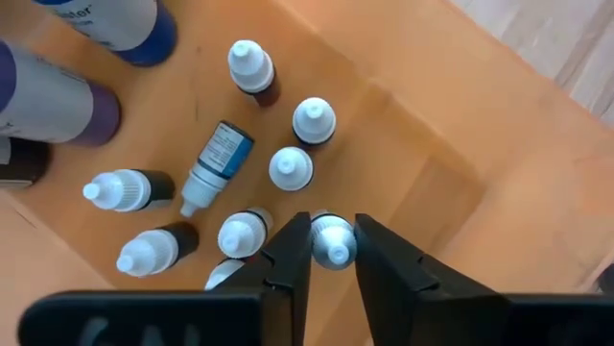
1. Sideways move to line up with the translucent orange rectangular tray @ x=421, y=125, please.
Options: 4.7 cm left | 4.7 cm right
4.7 cm right
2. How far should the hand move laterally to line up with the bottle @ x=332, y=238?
0.3 cm left
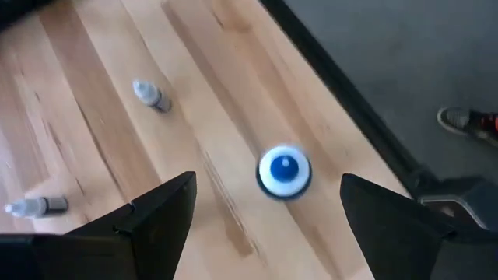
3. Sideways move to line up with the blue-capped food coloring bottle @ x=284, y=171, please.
0.7 cm right
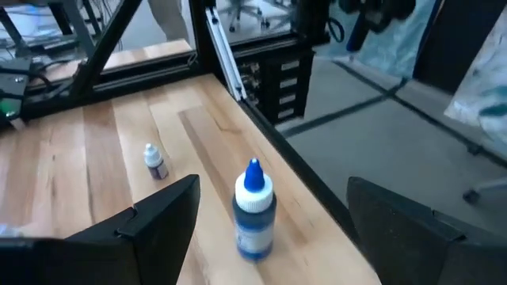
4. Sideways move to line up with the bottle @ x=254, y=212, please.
1.1 cm left
